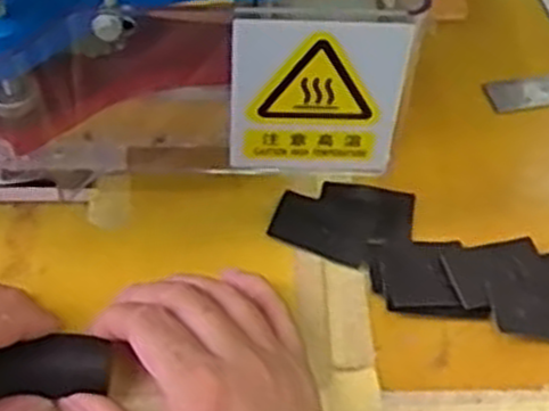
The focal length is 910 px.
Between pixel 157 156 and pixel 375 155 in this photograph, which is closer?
pixel 375 155

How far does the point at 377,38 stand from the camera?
1.286 ft

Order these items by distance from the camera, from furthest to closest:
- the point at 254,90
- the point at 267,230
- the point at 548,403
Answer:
1. the point at 267,230
2. the point at 548,403
3. the point at 254,90

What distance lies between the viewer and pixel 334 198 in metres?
0.53

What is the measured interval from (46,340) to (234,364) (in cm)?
10.2

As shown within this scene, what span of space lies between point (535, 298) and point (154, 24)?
0.25 m

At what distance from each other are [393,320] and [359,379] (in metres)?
0.04

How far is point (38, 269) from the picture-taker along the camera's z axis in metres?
0.49

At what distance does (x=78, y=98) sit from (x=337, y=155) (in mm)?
133

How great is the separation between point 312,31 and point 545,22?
302 millimetres

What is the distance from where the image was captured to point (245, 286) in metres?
0.47

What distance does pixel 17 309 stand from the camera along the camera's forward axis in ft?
1.43

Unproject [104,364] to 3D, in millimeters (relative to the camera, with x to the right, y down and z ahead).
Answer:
(-82, 77, 449)

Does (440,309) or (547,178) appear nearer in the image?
(440,309)

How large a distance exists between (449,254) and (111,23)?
231 mm

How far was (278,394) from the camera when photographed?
402 mm

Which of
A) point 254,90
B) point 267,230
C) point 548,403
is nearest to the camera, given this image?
point 254,90

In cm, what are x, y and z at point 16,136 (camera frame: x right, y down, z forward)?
(-12.8, -3.5, 45.0)

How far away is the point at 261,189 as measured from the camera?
526mm

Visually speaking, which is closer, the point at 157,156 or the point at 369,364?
the point at 369,364

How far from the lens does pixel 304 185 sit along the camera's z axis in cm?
52.9

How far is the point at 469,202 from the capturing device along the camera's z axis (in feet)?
1.75

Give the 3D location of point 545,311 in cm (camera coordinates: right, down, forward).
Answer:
(14.4, 5.6, 49.0)
